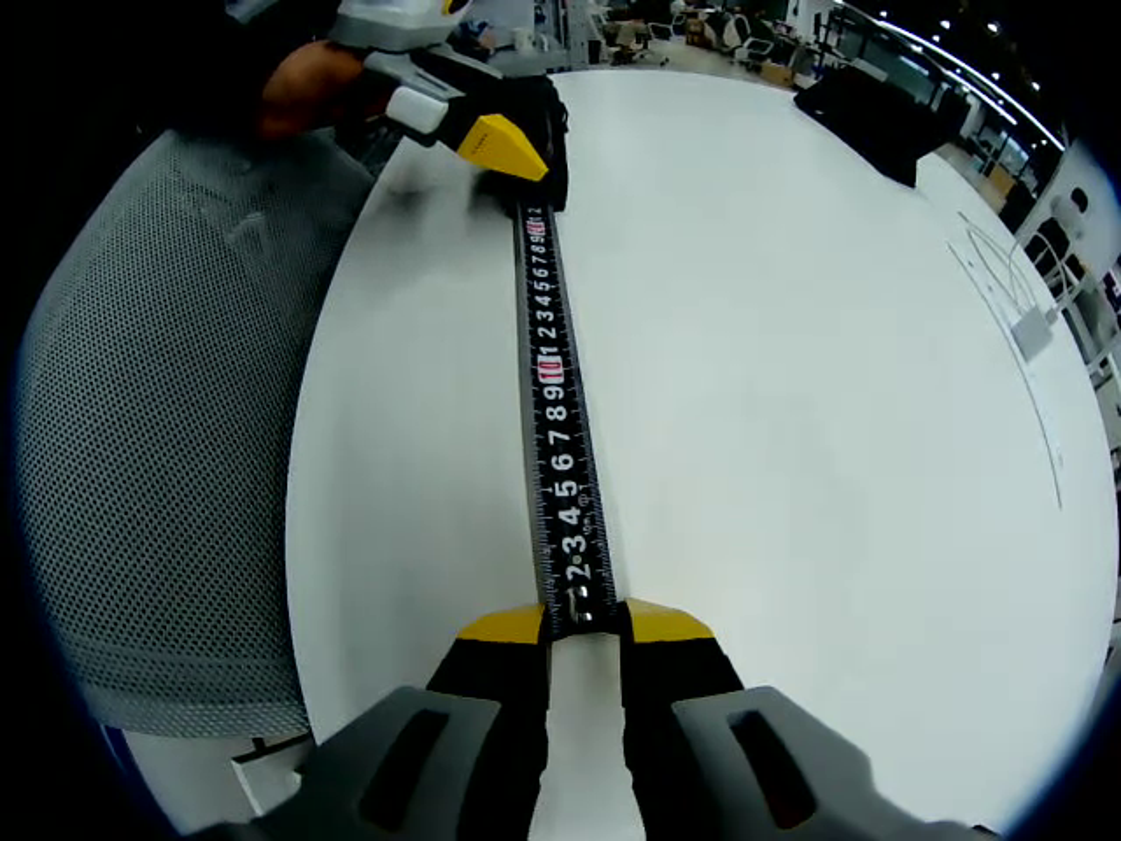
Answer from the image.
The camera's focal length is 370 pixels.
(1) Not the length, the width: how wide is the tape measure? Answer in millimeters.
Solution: around 23 millimetres
